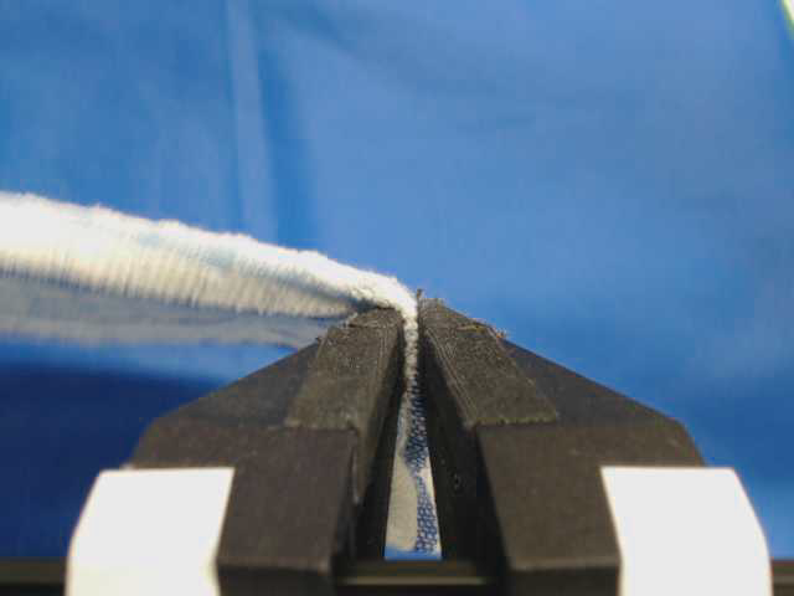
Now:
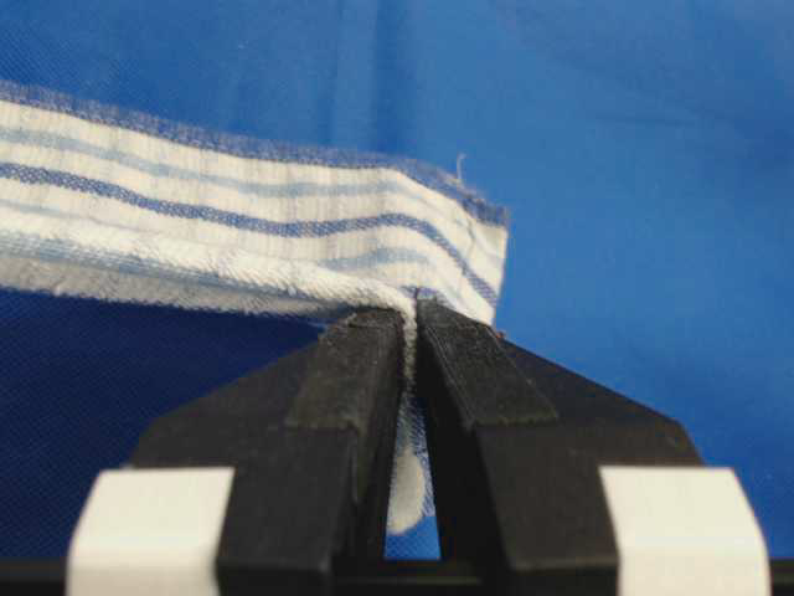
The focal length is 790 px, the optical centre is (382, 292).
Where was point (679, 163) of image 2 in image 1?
[554, 160]
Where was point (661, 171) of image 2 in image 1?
[539, 172]
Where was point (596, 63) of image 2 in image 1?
[465, 95]
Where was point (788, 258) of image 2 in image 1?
[667, 218]
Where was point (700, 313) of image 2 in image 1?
[592, 285]
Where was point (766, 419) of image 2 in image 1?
[665, 360]
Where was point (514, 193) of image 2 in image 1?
[412, 225]
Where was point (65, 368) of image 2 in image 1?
[85, 450]
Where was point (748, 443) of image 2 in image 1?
[652, 385]
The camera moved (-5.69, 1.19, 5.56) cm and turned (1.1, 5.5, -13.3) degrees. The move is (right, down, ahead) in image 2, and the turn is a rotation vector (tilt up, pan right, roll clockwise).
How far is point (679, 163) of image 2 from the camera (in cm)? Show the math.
In image 1: (554, 160)
Lens distortion: small
Corrected for the turn = (554, 160) rotated by (-1.1, -5.5, 13.3) degrees = (500, 211)
Disparity in x = 500 - 679 = -179 px
Pixels from centre = 500 - 382 = 118 px
Depth = (focal length * move right - pixels from centre * move ahead) / disparity = (790 * (-5.69) - 118 * 5.56) / (-179) = (-4495.1 - 656.08) / (-179) = -5151.18 / (-179) = 28.8 cm
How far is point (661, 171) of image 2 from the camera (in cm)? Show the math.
In image 1: (539, 172)
Lens distortion: small
Corrected for the turn = (539, 172) rotated by (-1.1, -5.5, 13.3) degrees = (483, 219)
Disparity in x = 483 - 661 = -178 px
Pixels from centre = 483 - 382 = 101 px
Depth = (focal length * move right - pixels from centre * move ahead) / disparity = (790 * (-5.69) - 101 * 5.56) / (-178) = (-4495.1 - 561.56) / (-178) = -5056.66 / (-178) = 28.4 cm
